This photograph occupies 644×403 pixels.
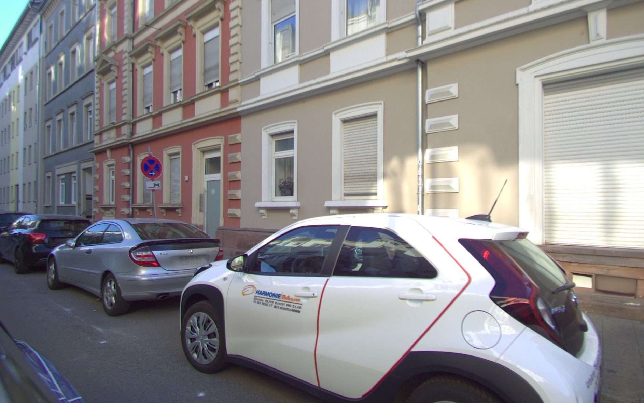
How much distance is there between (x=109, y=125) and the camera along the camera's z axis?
16024 millimetres

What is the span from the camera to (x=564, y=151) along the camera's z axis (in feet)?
17.0

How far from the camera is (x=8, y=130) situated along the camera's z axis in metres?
31.0

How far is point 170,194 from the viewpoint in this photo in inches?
500

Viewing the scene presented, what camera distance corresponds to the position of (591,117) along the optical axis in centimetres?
497

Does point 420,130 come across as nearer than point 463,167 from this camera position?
No

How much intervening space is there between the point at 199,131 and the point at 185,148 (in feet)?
3.36

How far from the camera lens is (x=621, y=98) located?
4.77 meters

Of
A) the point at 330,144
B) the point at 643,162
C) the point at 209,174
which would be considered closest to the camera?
the point at 643,162

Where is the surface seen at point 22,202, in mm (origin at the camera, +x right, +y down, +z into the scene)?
(-23677, 73, 26631)

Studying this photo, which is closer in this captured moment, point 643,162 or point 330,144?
point 643,162

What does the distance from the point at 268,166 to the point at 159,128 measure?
6.36 m

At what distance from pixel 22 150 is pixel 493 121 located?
34.2 metres

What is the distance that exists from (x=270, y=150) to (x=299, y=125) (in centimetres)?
127

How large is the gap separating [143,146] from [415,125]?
459 inches

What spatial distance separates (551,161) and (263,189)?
21.2 ft

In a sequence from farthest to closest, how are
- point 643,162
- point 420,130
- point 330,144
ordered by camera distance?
point 330,144, point 420,130, point 643,162

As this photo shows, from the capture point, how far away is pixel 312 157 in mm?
8155

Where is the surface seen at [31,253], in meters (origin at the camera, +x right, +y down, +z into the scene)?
(-6.82, 1.18, 7.92)

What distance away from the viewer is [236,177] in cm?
982

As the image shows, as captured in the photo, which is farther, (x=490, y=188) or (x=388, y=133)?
(x=388, y=133)

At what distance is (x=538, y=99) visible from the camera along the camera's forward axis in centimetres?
519

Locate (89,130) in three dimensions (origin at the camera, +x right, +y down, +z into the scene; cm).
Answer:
(-1262, -373, 1829)
